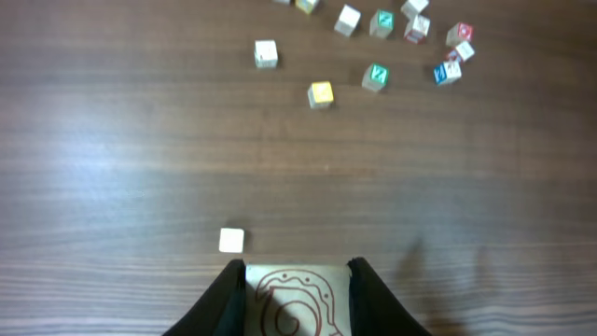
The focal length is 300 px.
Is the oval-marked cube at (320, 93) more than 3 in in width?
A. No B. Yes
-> A
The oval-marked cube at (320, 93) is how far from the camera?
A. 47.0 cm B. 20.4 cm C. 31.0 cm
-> A
